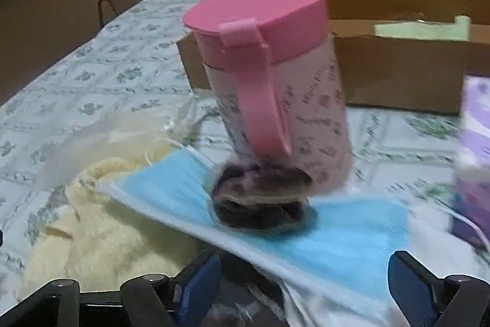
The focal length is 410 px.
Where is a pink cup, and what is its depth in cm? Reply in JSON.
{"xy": [263, 36], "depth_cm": 20.7}
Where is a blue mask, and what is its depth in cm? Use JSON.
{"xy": [336, 257], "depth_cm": 21.7}
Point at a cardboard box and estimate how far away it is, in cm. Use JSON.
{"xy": [401, 73], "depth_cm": 32.3}
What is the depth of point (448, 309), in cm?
8.4
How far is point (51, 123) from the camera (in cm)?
46.2
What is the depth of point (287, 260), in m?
0.201
